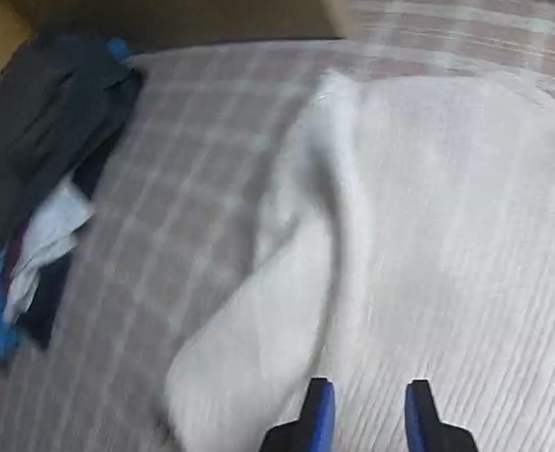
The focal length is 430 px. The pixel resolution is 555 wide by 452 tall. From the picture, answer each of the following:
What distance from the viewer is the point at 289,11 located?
0.269 metres

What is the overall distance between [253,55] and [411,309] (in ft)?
0.766

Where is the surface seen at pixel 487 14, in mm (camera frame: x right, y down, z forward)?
(116, -130, 208)

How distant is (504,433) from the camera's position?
121 mm

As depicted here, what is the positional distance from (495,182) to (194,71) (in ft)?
0.897

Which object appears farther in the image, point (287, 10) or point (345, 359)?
point (287, 10)

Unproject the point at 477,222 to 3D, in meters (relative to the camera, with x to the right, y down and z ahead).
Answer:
(0.080, -0.003, 0.158)

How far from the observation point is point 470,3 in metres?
0.218

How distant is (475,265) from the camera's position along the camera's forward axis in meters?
0.151

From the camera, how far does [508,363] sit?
0.130 metres

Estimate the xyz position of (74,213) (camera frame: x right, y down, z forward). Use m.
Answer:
(-0.173, -0.014, 0.330)

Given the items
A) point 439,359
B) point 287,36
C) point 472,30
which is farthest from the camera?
point 287,36

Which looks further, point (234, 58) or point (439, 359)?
point (234, 58)

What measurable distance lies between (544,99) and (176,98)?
27.9cm

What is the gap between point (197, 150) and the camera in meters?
0.302

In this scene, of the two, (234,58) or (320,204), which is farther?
(234,58)

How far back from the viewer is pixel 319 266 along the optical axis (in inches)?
7.95

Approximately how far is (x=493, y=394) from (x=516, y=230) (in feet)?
0.214

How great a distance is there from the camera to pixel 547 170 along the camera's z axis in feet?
0.490

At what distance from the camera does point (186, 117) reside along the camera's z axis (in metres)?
0.326

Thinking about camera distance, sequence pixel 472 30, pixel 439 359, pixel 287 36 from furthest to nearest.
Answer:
pixel 287 36 → pixel 472 30 → pixel 439 359

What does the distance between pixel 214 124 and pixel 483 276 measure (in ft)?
0.722

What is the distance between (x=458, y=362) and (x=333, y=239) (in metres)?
0.085
